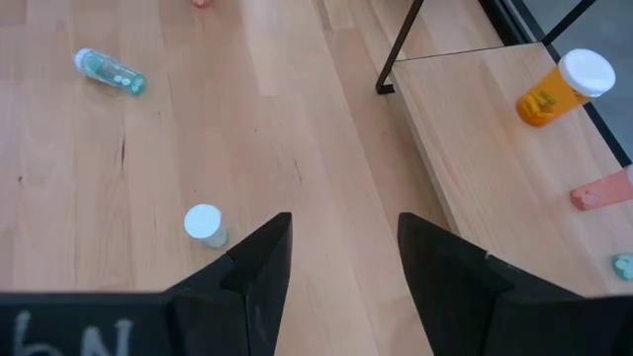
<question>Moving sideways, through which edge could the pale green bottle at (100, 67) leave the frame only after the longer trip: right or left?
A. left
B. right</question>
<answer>B</answer>
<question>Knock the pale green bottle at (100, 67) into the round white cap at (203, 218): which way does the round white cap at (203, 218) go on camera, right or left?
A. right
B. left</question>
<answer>A</answer>
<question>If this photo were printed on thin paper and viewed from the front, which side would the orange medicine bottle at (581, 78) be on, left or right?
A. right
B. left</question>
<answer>A</answer>
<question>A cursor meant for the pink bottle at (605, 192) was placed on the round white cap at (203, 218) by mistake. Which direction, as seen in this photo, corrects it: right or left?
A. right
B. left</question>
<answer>A</answer>
